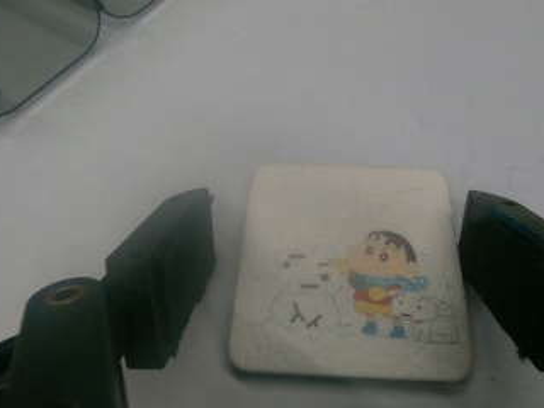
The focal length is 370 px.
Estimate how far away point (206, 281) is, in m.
0.093
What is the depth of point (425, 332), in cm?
9.0
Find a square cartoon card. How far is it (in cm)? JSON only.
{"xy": [349, 310], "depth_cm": 9.2}
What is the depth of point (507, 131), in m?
0.126
